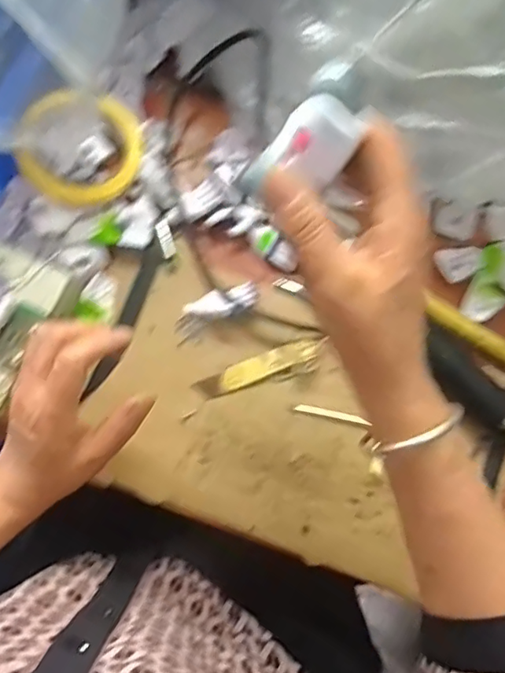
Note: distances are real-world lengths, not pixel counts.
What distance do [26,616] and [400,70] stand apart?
1.376 ft

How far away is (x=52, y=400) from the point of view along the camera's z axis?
0.35 metres

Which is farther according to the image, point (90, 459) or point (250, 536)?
point (250, 536)

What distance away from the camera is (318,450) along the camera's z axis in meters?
0.45

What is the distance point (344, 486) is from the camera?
1.448 feet

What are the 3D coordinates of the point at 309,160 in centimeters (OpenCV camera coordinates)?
(2.5, -7.5, 24.7)

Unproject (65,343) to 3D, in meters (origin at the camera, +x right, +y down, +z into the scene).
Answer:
(-0.115, 0.005, 0.349)

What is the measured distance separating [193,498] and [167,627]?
10.7 cm

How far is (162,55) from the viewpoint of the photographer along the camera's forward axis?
0.54 m

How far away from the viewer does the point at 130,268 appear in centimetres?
48.8

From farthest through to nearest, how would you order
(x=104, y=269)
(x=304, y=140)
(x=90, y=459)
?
(x=104, y=269) > (x=90, y=459) > (x=304, y=140)

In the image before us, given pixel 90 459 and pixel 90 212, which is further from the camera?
pixel 90 212

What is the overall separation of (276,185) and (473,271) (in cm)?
28.8

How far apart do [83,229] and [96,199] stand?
0.03 metres

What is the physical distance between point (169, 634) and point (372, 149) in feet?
0.97

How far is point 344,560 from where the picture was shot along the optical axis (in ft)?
1.41

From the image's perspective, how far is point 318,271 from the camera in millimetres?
247

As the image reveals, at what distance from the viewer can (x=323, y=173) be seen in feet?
0.83

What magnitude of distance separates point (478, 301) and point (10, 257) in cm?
37.6

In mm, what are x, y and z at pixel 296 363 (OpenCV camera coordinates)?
(36, 23, 460)

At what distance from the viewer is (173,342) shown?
47.3cm

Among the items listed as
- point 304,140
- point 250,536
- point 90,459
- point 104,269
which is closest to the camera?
point 304,140

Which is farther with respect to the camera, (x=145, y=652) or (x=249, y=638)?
(x=249, y=638)
